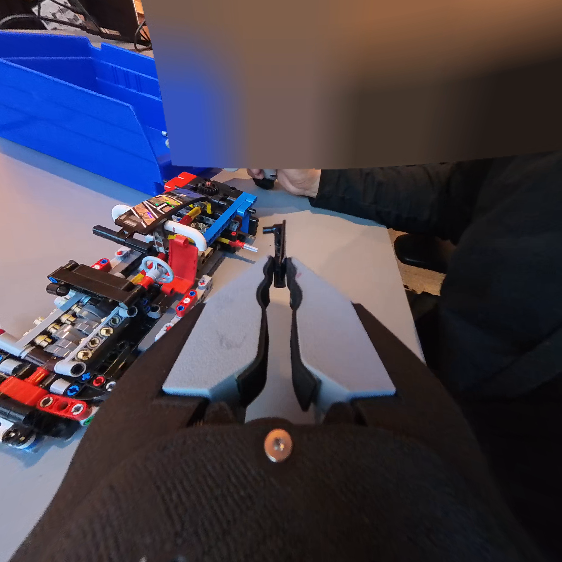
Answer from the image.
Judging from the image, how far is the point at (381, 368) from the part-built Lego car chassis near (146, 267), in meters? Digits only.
0.163
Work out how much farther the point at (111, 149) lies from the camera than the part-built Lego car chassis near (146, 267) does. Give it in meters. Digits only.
0.099
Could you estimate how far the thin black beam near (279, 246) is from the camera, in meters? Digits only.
0.146
